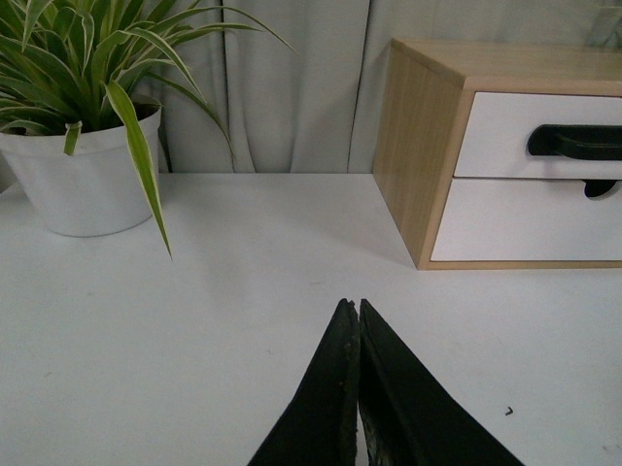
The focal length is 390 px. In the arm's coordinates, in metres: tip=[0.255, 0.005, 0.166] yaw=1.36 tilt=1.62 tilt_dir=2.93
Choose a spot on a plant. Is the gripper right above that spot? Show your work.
Plant: at (83, 170)
Where the gripper would land: below the picture
Offset right in the picture: about -0.245 m
Offset up in the picture: about 0.313 m
Picture right, in the arm's axes = (cos(yaw), sin(yaw)) = (cos(1.36), sin(1.36)) = (0.209, 0.978)
Picture up, in the arm's axes = (-sin(yaw), cos(yaw)) = (-0.978, 0.209)
Move = offset right * picture right + offset up * picture up = -0.245 * (0.209, 0.978) + 0.313 * (-0.978, 0.209) = (-0.357, -0.174) m
Target = tip + move = (0.255, 0.005) + (-0.357, -0.174) = (-0.102, -0.169) m
Distance to move = sqrt((-0.357)^2 + (-0.174)^2) = 0.397 m
Lined up (within 0.02 m)? 0.397 >= 0.02, so no
